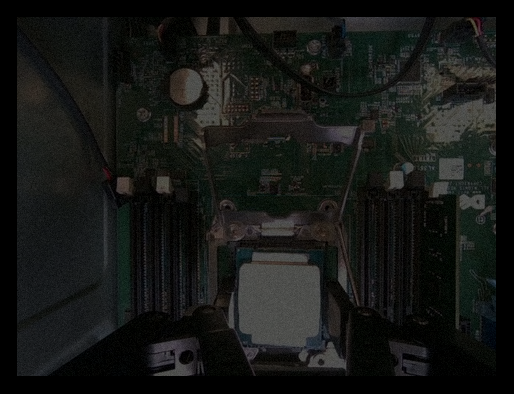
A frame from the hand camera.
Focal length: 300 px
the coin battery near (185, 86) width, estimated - 21 mm
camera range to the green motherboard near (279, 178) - 162 mm
